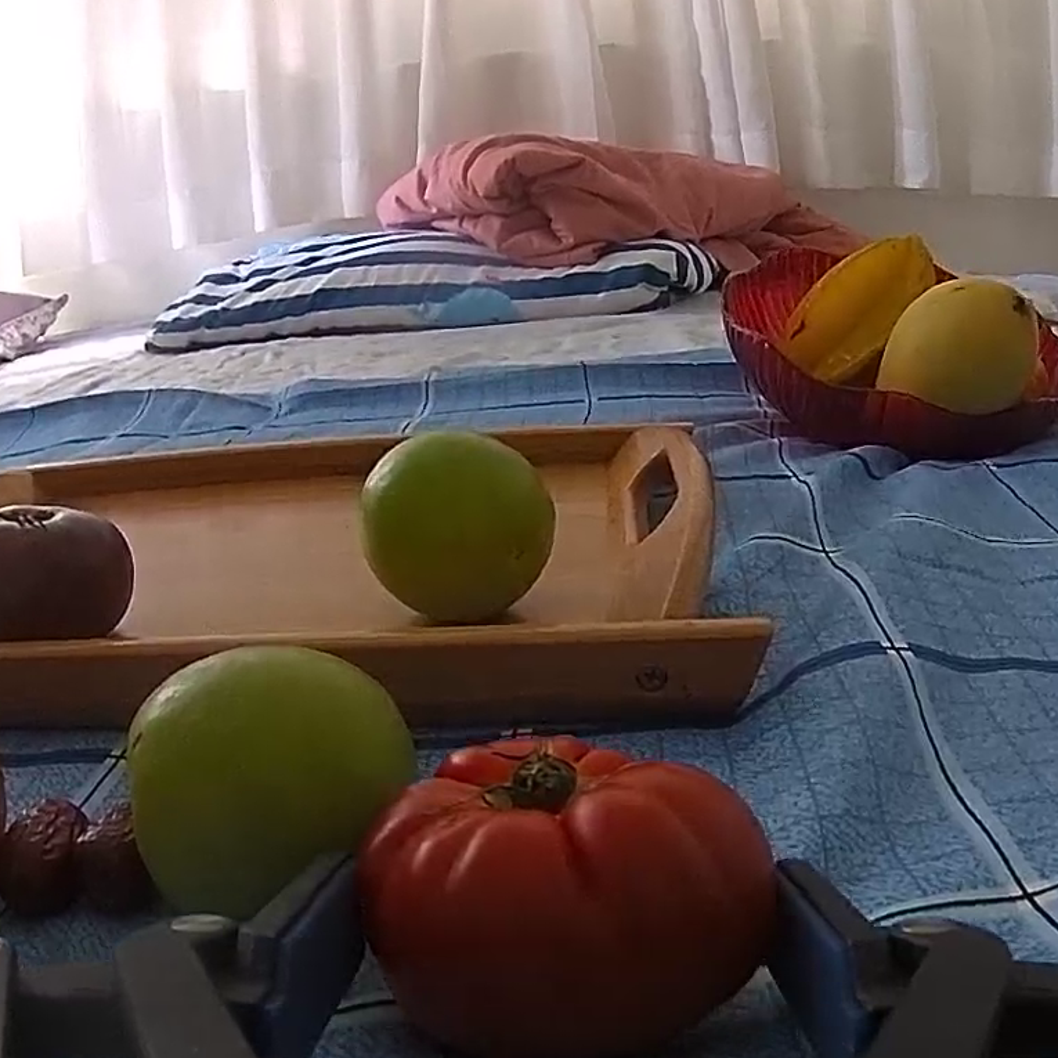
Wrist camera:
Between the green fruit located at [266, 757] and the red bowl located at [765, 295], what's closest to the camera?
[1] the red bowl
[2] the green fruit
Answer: 2
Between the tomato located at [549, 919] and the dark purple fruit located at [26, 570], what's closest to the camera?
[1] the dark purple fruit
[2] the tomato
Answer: 2
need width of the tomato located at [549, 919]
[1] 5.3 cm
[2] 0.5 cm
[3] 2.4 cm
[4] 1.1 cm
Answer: 1
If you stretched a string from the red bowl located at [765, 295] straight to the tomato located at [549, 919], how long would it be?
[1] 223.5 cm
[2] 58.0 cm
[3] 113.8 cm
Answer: 2
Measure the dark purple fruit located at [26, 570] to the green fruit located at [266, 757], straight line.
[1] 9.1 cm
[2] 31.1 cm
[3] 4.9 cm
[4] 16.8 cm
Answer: 4
